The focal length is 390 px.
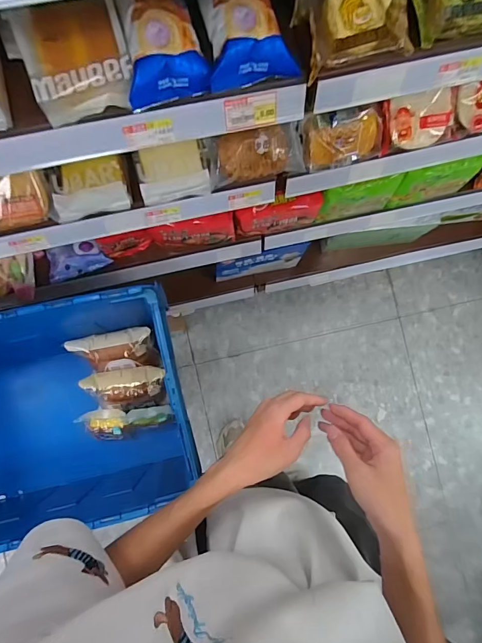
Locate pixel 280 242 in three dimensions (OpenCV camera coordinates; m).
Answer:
(0.101, -0.193, 1.040)

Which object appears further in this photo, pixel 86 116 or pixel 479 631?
pixel 479 631

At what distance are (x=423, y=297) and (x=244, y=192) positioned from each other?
3.266ft

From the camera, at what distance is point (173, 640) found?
24.1 cm

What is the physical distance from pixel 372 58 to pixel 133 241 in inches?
23.42

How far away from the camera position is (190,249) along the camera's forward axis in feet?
3.235

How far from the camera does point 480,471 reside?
4.460 ft

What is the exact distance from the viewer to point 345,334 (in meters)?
1.415

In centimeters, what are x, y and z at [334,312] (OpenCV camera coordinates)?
(34.6, -1.9, 144.8)

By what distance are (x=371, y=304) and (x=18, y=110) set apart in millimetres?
1241

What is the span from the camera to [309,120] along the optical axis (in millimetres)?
713

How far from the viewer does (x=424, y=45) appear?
537 mm

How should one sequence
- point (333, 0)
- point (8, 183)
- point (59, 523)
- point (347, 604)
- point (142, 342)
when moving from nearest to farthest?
point (347, 604) < point (59, 523) < point (333, 0) < point (8, 183) < point (142, 342)

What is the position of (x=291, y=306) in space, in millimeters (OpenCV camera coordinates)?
(187, -41, 1443)

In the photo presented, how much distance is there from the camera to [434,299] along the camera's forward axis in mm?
1470

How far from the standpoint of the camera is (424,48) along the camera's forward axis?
1.763 ft

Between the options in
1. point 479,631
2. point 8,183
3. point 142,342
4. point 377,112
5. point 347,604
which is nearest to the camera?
point 347,604

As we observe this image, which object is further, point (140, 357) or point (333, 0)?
point (140, 357)

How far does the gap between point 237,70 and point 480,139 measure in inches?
22.51

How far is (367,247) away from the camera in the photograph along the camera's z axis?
52.20 inches

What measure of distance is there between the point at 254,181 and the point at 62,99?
34.8cm

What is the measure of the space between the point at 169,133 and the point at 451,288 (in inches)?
49.96

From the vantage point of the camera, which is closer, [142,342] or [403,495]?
[403,495]
